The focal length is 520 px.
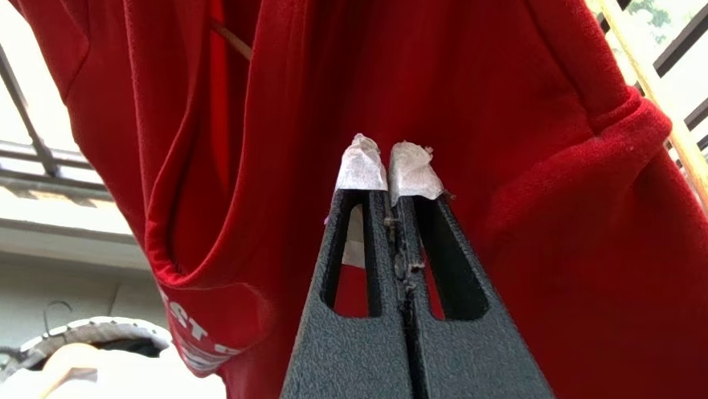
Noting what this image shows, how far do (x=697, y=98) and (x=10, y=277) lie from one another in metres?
1.492

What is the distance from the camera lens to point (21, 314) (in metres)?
1.201

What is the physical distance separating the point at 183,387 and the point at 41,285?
61.5 centimetres

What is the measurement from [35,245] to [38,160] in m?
0.202

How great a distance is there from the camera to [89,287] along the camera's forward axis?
1.254 metres

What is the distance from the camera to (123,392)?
0.864 m

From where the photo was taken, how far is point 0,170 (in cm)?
106.8

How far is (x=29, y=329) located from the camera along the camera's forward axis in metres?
1.189

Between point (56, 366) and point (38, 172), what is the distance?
432mm

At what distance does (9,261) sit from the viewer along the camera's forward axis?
125.7 cm

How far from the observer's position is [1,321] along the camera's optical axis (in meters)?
1.189

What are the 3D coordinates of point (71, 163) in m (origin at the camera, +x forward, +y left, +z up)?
(1.068, 0.595, 0.076)

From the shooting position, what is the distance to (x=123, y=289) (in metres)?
1.263

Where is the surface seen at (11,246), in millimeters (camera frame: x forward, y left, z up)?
(1143, 770, -106)

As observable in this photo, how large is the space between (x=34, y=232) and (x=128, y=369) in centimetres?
43.8

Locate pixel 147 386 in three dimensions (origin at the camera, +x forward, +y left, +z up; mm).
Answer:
(869, 346, -312)

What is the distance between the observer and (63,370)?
2.867ft
